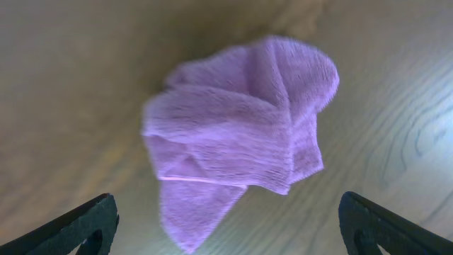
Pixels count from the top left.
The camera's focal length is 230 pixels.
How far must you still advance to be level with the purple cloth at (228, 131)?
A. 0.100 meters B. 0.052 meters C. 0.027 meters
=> A
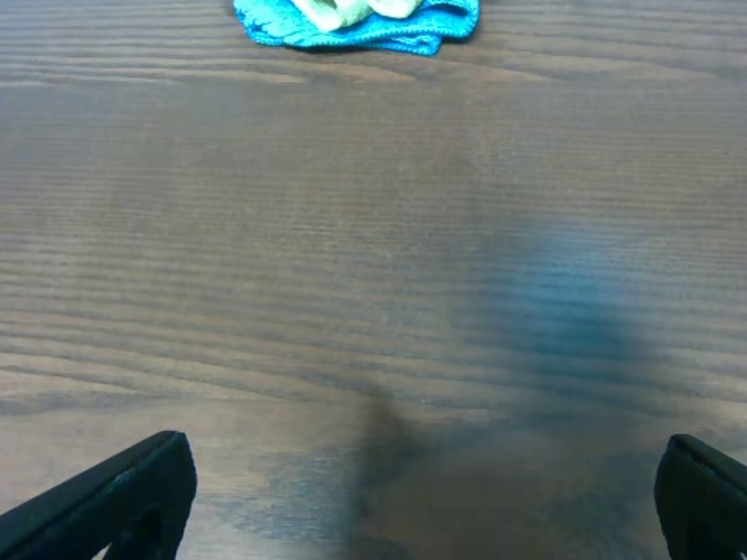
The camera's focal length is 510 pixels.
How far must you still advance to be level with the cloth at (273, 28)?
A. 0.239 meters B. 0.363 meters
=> A
